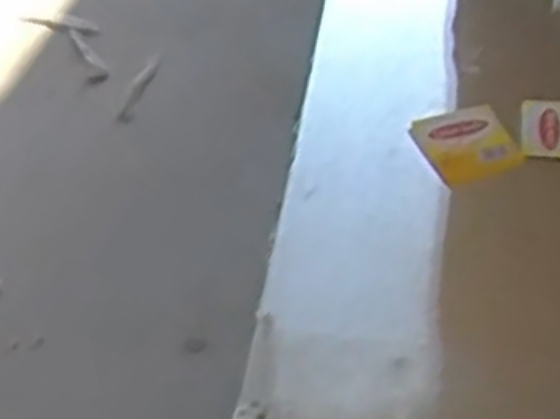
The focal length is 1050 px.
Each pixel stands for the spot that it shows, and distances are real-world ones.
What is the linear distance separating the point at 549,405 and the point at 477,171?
12.9 centimetres

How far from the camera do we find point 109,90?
1.243 m

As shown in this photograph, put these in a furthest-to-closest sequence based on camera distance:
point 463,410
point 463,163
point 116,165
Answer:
point 116,165
point 463,163
point 463,410

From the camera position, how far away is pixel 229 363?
38.04 inches

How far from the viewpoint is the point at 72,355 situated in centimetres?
99.3

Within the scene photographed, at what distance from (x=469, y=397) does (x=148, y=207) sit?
76.4 centimetres

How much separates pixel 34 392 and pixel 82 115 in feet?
1.226

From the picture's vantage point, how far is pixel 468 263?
42.6 centimetres

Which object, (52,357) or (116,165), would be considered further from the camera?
(116,165)

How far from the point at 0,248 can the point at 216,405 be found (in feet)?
0.964

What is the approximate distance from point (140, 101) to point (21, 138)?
0.140 m

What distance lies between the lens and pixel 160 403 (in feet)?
3.148

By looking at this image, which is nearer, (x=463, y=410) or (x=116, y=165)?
(x=463, y=410)

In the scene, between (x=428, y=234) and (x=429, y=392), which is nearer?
(x=429, y=392)

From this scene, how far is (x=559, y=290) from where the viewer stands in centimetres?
41.3

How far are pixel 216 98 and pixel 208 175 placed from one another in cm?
12.2

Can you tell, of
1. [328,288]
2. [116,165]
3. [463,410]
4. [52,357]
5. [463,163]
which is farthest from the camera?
[116,165]

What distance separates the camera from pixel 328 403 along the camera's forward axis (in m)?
0.380

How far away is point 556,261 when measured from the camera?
1.389ft

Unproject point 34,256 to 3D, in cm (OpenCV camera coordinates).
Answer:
(-24.3, 4.7, 107.3)

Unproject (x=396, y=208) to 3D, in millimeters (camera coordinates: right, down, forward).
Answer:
(50, 0, 453)

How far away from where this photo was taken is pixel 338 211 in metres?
0.453

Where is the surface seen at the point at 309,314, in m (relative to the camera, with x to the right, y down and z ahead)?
(0.012, 0.041, 0.413)
